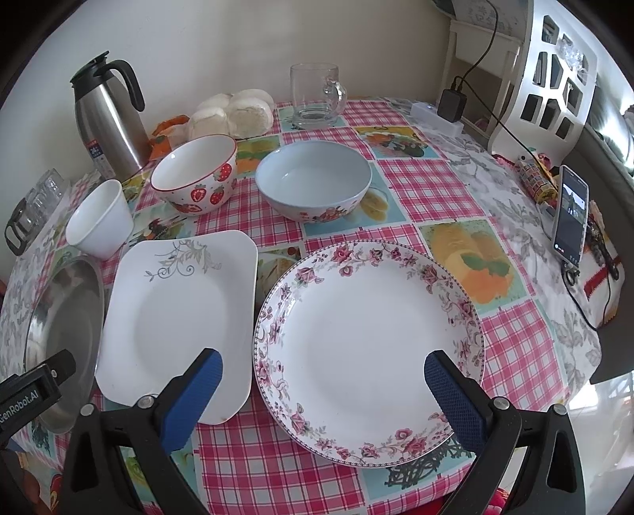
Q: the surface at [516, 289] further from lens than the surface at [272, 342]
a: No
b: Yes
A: b
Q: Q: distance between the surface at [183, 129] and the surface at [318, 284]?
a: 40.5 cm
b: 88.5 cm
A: a
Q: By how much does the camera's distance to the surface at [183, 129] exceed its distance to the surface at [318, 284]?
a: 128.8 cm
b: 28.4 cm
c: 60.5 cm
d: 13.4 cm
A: d
